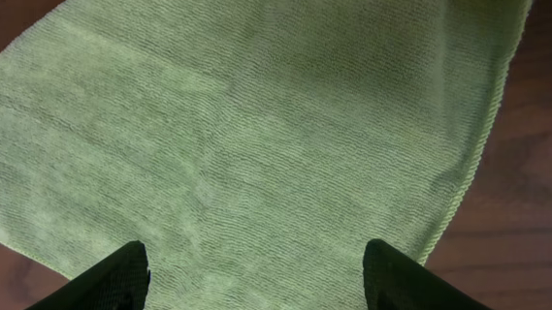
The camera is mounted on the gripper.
Moving forward 6 cm along where it's aimed, does the hand stay short of the cloth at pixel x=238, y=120?
[A] No
[B] Yes
[B]

What translation, sideways and vertical only, points the jaws at the cloth? A rough figure will do.
1 cm to the left, 1 cm up.

